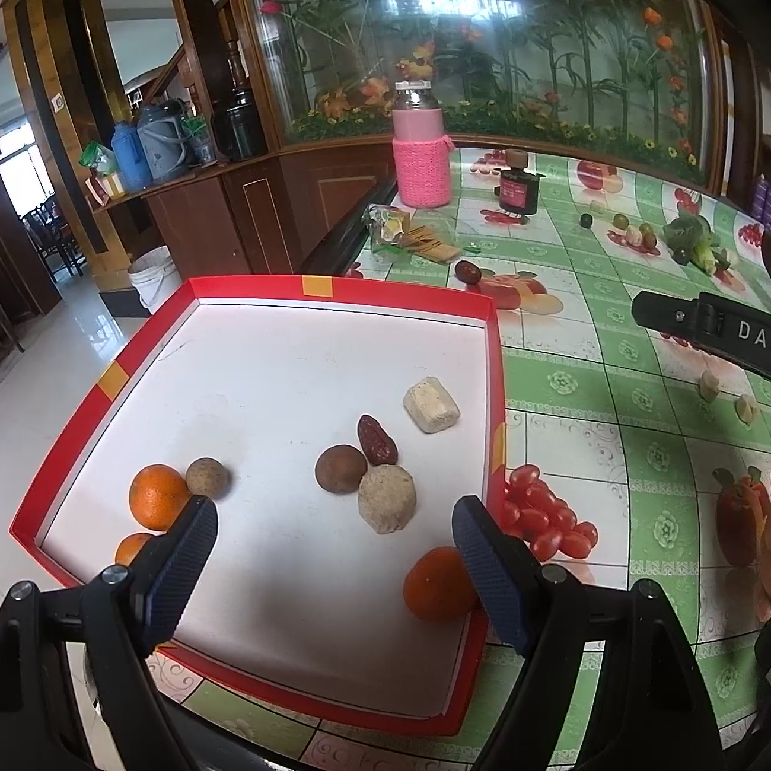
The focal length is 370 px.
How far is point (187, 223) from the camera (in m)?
1.334
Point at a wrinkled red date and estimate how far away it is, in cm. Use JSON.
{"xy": [378, 440], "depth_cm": 18.4}
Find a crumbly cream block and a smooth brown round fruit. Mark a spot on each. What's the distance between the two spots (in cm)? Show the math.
Crumbly cream block: at (430, 406), depth ≈ 18.7 cm
Smooth brown round fruit: at (340, 468), depth ≈ 16.9 cm
Gap in the image plane ≈ 5.5 cm
Depth gap = 18.7 - 16.9 = 1.8 cm
Distance = sqrt(gap in the image plane^2 + depth gap^2) = sqrt(5.5^2 + 1.8^2) = 5.8 cm
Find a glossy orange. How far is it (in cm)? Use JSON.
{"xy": [158, 494], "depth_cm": 16.0}
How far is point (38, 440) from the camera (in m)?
1.393
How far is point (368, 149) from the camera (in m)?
1.081
